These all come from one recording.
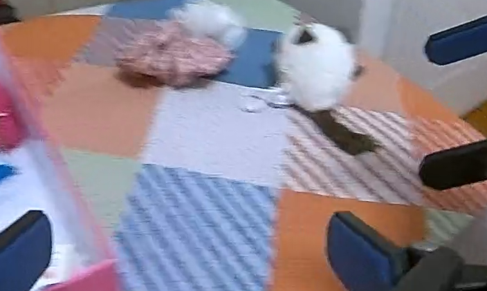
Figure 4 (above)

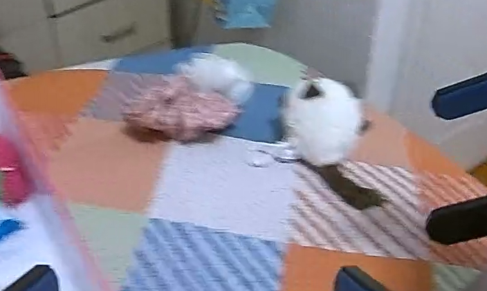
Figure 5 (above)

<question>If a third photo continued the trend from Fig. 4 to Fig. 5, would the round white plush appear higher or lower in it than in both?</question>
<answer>Lower</answer>
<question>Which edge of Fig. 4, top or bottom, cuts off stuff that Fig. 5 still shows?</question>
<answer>Top</answer>
